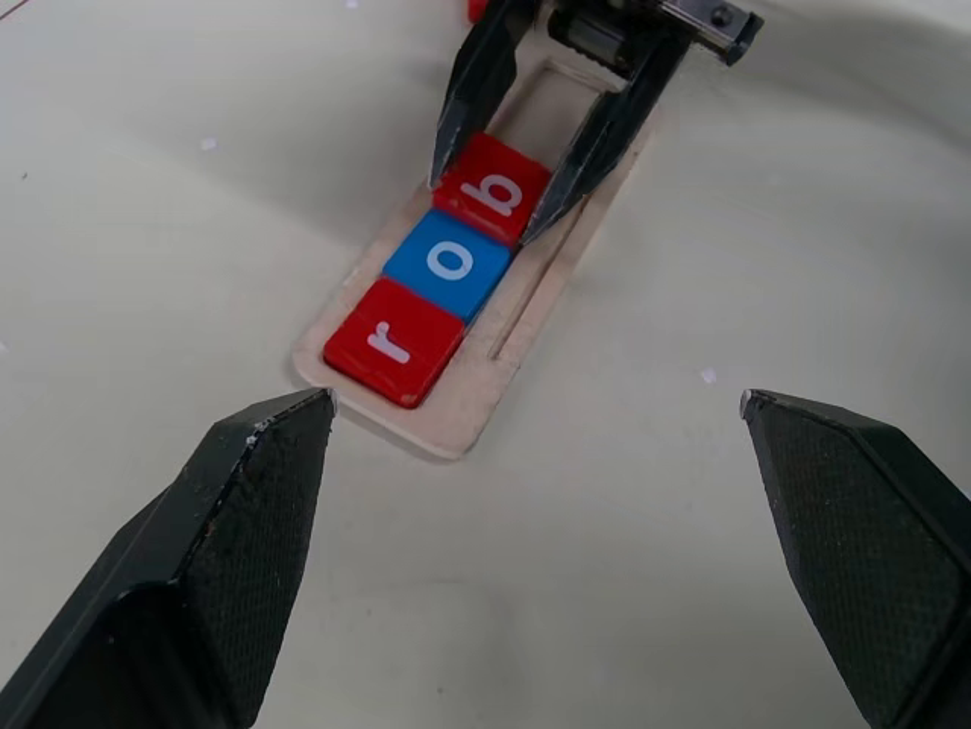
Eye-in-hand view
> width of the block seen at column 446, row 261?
approximately 3.1 centimetres
